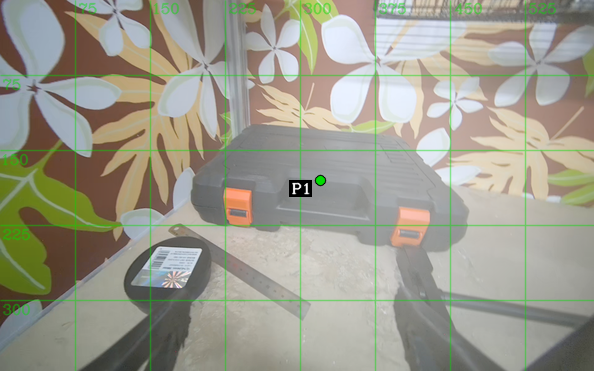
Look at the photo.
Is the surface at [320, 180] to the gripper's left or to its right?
Right
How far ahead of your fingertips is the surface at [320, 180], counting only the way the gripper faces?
7.9 inches
